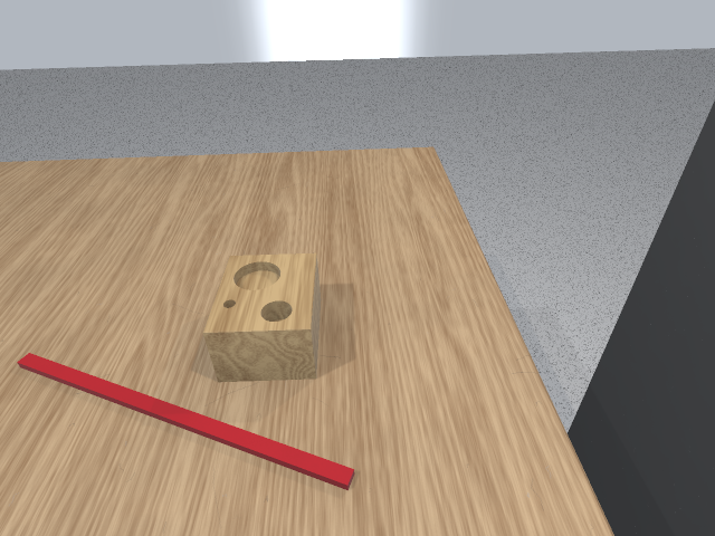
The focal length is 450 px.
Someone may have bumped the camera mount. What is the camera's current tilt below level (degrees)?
roughly 37 deg
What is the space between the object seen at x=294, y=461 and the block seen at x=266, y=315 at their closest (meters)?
roughly 0.025 meters
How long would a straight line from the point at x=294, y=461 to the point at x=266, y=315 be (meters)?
roughly 0.085 meters
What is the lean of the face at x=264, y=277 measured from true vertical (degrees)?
roughly 90 deg
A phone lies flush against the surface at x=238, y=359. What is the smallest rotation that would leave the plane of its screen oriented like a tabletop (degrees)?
roughly 90 deg
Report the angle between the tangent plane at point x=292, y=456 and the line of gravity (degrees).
roughly 90 deg
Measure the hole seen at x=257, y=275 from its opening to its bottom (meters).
roughly 0.007 meters
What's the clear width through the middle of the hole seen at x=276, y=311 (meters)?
roughly 0.018 meters
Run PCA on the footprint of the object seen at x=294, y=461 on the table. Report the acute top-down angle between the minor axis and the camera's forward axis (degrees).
roughly 21 deg
